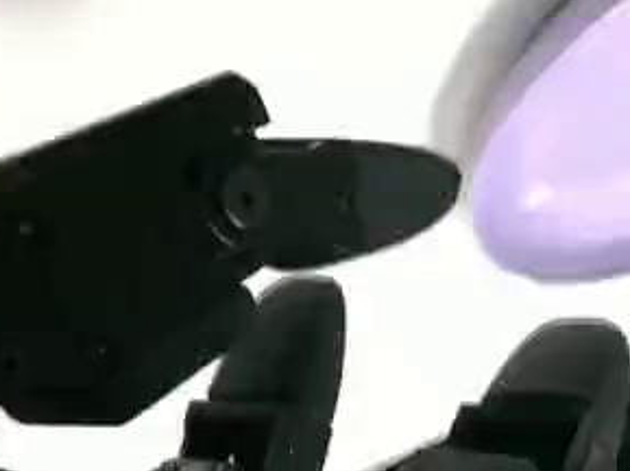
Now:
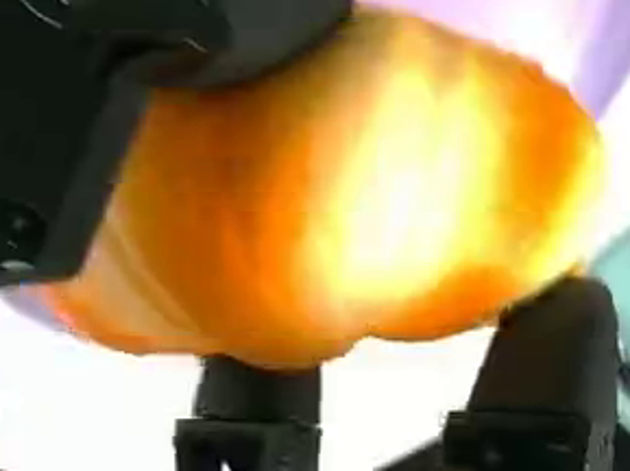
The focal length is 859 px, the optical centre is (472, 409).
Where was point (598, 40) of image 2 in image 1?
out of view
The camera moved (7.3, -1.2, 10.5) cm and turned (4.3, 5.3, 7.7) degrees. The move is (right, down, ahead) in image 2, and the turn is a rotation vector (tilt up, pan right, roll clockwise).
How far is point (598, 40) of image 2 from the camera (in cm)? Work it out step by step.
Match in image 1: out of view, so can't triangulate
Depth by eye ≈ 25.2 cm
